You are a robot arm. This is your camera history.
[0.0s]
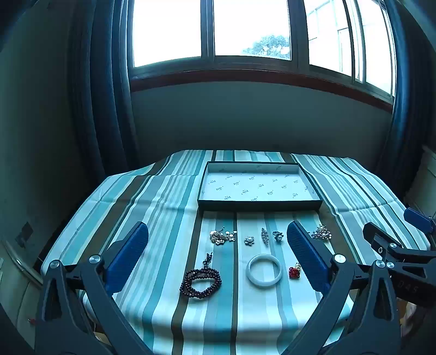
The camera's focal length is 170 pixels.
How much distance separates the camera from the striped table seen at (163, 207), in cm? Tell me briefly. 42.8 centimetres.
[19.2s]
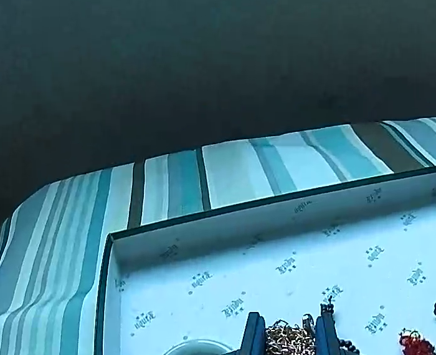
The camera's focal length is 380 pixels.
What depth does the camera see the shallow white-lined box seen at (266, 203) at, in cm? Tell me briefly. Its depth is about 33.9 centimetres.
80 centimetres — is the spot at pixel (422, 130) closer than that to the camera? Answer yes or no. Yes
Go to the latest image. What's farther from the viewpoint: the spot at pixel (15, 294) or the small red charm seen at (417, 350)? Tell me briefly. The spot at pixel (15, 294) lies farther out.
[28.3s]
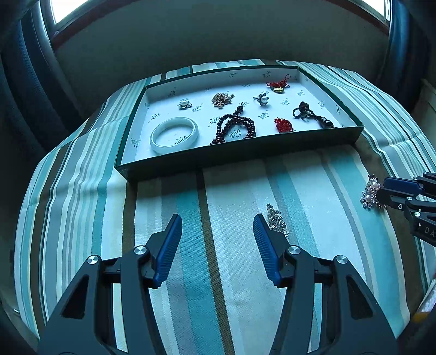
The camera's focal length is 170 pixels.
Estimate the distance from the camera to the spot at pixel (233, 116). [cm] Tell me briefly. Estimated at 21.5 centimetres.
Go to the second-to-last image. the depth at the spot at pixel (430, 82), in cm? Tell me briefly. About 77.0 centimetres from the camera.
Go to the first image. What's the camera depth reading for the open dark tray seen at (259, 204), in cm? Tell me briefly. About 39.4 centimetres from the camera.
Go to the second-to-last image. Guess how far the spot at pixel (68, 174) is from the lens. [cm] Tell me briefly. I'd say 78.3 centimetres.
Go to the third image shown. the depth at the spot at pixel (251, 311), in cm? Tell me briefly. I'd estimate 10.5 centimetres.
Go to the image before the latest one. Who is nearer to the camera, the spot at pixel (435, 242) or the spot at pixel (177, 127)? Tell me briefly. Going with the spot at pixel (435, 242).
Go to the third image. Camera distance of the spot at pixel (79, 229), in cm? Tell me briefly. The depth is 15.8 centimetres.
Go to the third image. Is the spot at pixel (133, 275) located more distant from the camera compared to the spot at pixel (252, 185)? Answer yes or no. No
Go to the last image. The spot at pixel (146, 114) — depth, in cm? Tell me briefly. 27.2 centimetres, roughly.
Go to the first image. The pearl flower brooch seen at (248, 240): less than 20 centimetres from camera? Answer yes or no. No
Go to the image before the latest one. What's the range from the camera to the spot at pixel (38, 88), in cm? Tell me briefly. Looks like 68.0 centimetres.
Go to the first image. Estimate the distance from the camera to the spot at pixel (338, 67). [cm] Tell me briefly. 78.9 centimetres, roughly.
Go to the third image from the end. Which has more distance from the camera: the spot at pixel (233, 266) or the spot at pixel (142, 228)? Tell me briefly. Probably the spot at pixel (233, 266).
